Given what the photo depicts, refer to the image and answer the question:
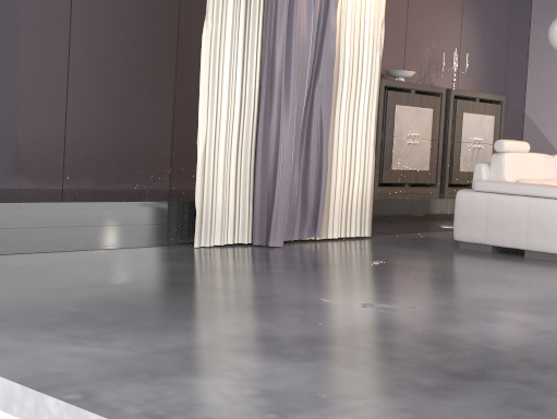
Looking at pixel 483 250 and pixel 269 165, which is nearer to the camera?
pixel 269 165

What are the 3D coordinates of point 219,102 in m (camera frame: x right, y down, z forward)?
(-0.39, -0.72, 6.49)

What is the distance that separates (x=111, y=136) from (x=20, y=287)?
2.93 meters

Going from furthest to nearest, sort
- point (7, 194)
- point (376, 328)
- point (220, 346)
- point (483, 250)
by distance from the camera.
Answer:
point (483, 250) > point (7, 194) > point (376, 328) > point (220, 346)

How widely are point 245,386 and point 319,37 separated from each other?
177 inches

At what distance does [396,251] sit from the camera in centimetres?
693

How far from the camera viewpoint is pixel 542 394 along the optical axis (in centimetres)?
303

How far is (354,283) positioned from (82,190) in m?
2.65

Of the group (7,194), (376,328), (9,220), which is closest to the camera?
(376,328)

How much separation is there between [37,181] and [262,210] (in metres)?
1.61

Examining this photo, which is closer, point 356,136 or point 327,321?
point 327,321

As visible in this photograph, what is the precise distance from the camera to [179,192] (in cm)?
748

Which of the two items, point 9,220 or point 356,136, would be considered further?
point 356,136

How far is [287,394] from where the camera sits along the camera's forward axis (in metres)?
2.88

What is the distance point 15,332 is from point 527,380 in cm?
181

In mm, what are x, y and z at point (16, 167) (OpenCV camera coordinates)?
(-1811, -292, 6751)

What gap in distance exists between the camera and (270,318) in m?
4.08

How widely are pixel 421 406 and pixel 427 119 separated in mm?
6923

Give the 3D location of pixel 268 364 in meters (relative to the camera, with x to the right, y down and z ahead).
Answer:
(-0.03, 0.52, 3.24)

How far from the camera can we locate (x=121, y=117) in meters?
7.35

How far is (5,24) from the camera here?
21.6 ft

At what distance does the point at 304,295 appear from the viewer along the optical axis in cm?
474

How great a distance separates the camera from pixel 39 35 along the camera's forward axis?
678 cm
